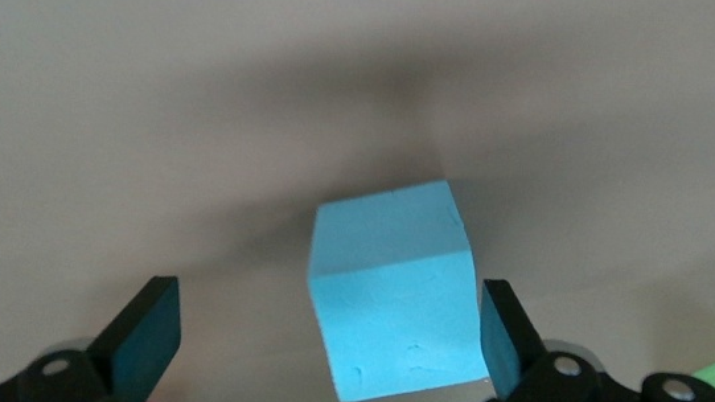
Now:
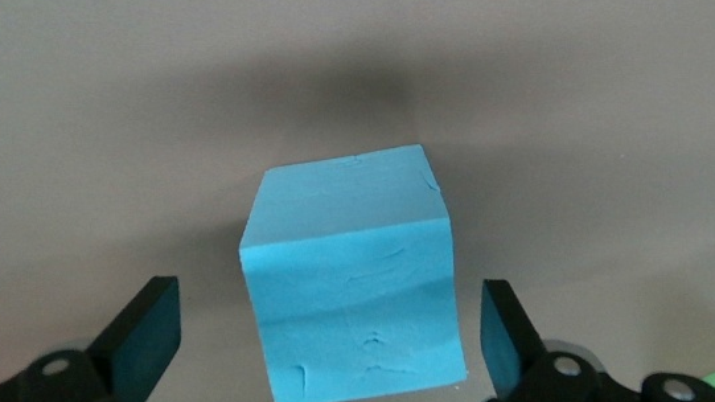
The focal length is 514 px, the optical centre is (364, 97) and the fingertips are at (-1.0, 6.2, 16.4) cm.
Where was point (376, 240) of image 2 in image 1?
[413, 269]
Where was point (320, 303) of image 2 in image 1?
[372, 319]
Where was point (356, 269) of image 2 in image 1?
[398, 292]
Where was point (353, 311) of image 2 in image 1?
[398, 324]
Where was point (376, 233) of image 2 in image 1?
[412, 264]
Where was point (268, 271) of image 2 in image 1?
[331, 295]
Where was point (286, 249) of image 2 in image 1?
[343, 278]
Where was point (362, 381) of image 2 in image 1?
[407, 379]
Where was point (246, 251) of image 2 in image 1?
[313, 281]
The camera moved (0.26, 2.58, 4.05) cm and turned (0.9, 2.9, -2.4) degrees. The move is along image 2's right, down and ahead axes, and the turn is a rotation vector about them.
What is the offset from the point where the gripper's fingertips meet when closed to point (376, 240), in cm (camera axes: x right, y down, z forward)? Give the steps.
Same point in image 1: (413, 269)
Lens distortion: small
With the camera's turn undone = (413, 269) rotated by (-0.9, -2.9, 2.4) degrees = (380, 279)
Shift in y = 279 − 240 = 39 px
Pixels from centre = 279 − 97 = 182 px
Depth = (focal length × move down − pixels from centre × move ahead) / shift = (514 × 2.58 − 182 × 4.05) / 39 = (1326.12 − 737.1) / 39 = 589.02 / 39 = 15.1 cm
Right of the camera = (x − centre x) × depth / focal length = (376 − 364) × 15.1 / 514 = 0.4 cm
Down from the camera = (y − centre y) × depth / focal length = (240 − 97) × 15.1 / 514 = 4.2 cm
From the fingertips = (right, down, depth) − fingertips = (0.4, 4.2, 15.1) − (-1.0, 6.2, 16.4) = (1.4, -2.0, -1.3) cm
Between the fingers? no
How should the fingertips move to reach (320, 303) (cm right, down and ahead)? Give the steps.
Same point in image 1: (372, 319)
Lens distortion: small
With the camera's turn undone = (372, 319) rotated by (-0.9, -2.9, 2.4) degrees = (336, 328)
Shift in y = 328 − 303 = 25 px
Pixels from centre = 328 − 97 = 231 px
Depth = (focal length × move down − pixels from centre × move ahead) / shift = (514 × 2.58 − 231 × 4.05) / 25 = (1326.12 − 935.55) / 25 = 390.57 / 25 = 15.6 cm
Right of the camera = (x − centre x) × depth / focal length = (320 − 364) × 15.6 / 514 = -1.3 cm
Down from the camera = (y − centre y) × depth / focal length = (303 − 97) × 15.6 / 514 = 6.3 cm
From the fingertips = (right, down, depth) − fingertips = (-1.3, 6.3, 15.6) − (-1.0, 6.2, 16.4) = (-0.3, 0.1, -0.8) cm
Between the fingers? yes
